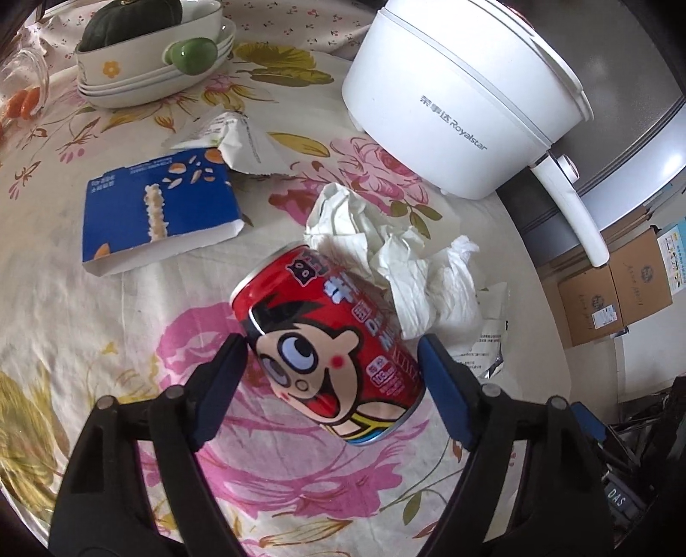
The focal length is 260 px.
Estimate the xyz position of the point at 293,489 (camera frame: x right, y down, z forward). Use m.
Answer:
(-0.020, 0.115, 0.101)

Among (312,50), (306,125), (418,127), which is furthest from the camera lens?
(312,50)

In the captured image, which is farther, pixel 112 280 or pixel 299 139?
pixel 299 139

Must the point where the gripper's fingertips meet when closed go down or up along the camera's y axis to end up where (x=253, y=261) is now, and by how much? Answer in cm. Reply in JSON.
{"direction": "up", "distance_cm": 4.0}

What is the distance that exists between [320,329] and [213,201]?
85mm

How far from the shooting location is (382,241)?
4.80 inches

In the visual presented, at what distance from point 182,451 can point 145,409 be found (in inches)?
1.06

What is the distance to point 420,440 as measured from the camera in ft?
0.44

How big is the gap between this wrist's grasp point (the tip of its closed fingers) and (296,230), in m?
0.07

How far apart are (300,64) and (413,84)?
0.18 metres

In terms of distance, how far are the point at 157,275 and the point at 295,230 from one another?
89mm

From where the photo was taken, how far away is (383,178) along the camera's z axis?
0.708ft

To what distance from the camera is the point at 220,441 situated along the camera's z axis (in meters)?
0.10

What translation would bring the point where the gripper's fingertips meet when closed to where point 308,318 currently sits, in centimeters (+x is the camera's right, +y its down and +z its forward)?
(-0.8, -1.6, -3.1)

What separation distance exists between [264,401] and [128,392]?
75 mm

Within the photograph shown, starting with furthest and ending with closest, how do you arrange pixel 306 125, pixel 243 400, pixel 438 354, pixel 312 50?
pixel 312 50 > pixel 306 125 > pixel 243 400 > pixel 438 354

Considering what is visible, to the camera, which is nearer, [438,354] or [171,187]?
[438,354]

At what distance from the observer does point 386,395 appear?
0.308ft

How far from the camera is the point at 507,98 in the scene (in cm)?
12.5

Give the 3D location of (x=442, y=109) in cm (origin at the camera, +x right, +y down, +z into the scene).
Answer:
(8.2, -11.9, 15.6)

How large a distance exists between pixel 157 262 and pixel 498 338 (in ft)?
0.77

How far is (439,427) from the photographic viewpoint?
0.14 metres

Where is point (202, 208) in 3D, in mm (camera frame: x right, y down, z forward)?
(-66, -32, 121)

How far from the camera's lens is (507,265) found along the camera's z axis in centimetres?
24.1

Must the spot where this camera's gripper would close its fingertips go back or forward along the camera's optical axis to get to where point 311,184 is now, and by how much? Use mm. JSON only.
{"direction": "forward", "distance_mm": 52}

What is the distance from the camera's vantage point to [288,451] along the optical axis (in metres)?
0.11

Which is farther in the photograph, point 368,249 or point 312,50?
point 312,50
